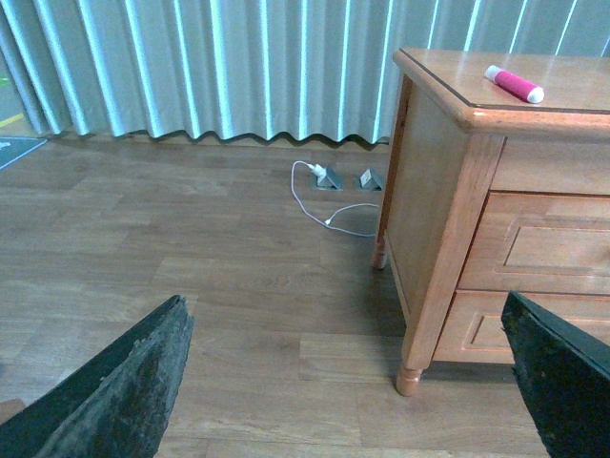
For the fingers to line up with the marker, the hand should shift 22.0 centimetres to the right.
The fingertips would come level with the marker after a forward move of 34.3 centimetres.
